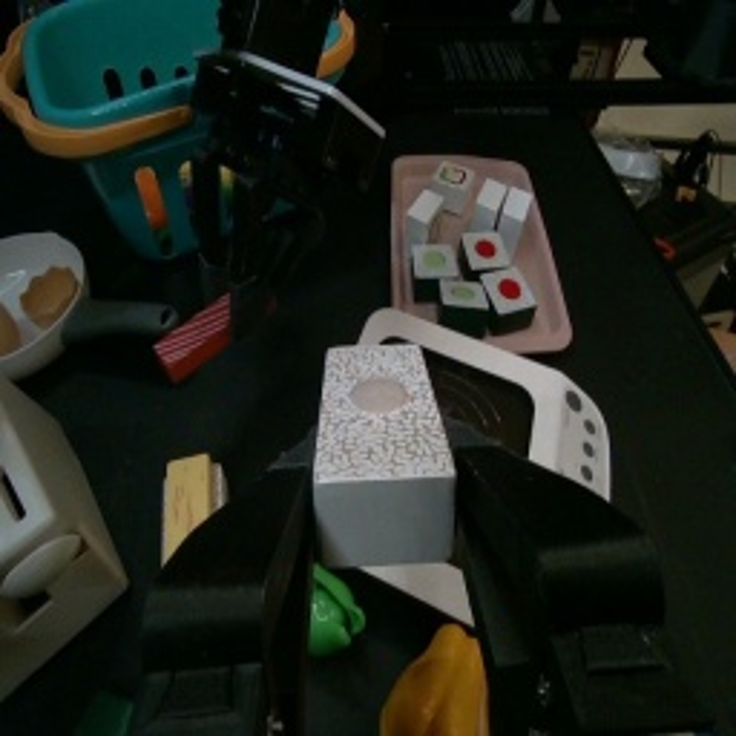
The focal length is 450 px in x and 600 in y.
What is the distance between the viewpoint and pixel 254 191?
0.236 meters

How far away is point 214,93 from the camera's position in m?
0.238

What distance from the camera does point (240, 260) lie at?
25.6 centimetres

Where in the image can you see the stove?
(547, 435)

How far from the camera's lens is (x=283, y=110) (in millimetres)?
225

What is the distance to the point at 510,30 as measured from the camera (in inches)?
26.30

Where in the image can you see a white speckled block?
(383,447)

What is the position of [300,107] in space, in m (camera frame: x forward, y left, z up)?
(0.220, 0.034, 0.097)

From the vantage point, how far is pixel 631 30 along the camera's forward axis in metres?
0.689

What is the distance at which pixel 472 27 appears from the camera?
2.162 ft

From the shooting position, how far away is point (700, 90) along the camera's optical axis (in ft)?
2.036

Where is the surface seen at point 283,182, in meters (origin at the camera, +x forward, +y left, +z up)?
(0.243, 0.047, 0.076)
